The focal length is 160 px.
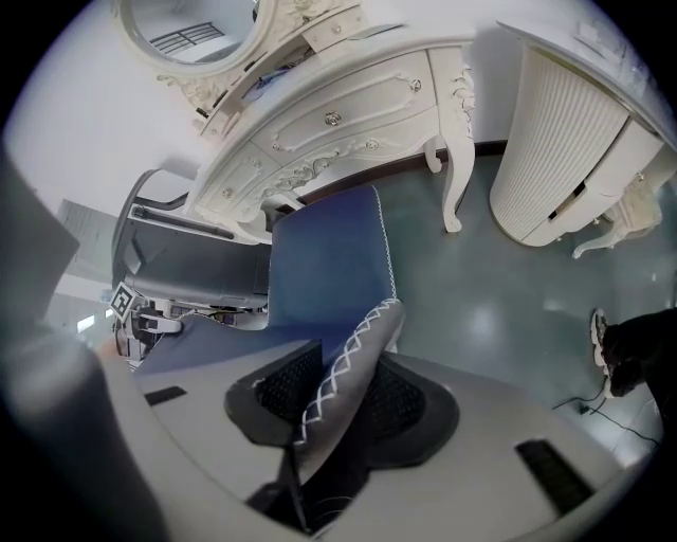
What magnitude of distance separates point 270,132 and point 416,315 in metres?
0.859

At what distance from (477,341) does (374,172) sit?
1.070 m

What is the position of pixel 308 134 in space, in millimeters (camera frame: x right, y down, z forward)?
(-75, -303, 291)

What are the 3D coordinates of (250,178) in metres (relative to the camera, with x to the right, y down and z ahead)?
(-0.276, -0.278, 0.405)

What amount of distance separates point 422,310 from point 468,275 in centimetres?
27.1

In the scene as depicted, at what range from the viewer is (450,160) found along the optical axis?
1.115ft

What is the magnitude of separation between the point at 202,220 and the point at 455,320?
1.341m

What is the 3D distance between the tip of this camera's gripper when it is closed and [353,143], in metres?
0.399

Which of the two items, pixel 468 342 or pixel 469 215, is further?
pixel 469 215

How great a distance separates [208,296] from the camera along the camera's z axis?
0.723 m

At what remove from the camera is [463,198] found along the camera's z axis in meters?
0.681

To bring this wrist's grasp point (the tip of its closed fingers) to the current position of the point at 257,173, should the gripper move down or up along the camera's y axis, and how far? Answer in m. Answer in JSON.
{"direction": "up", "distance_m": 0.338}

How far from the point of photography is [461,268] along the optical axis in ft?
2.127

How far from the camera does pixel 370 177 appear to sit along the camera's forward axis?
94.2 centimetres

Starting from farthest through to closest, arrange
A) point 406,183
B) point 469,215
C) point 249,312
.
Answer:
1. point 249,312
2. point 406,183
3. point 469,215

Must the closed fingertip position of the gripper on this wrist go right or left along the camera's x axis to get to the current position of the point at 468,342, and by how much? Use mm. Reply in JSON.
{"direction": "right", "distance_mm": 574}

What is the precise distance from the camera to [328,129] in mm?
276

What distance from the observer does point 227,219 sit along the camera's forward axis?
0.615 metres

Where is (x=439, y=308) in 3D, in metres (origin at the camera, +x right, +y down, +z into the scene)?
(0.454, 0.177, 0.668)

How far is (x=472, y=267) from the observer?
24.56 inches

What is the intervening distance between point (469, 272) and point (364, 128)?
0.720 metres

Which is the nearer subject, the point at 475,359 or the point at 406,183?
the point at 475,359

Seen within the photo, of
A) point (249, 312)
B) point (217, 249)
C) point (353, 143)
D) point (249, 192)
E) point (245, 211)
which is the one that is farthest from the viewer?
point (249, 312)

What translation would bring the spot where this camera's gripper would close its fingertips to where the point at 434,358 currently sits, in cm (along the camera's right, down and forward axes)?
(43.7, 35.6, 52.4)

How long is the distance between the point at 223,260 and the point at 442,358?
122.4 centimetres

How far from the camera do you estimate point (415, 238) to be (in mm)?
781

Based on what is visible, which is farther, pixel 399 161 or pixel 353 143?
pixel 399 161
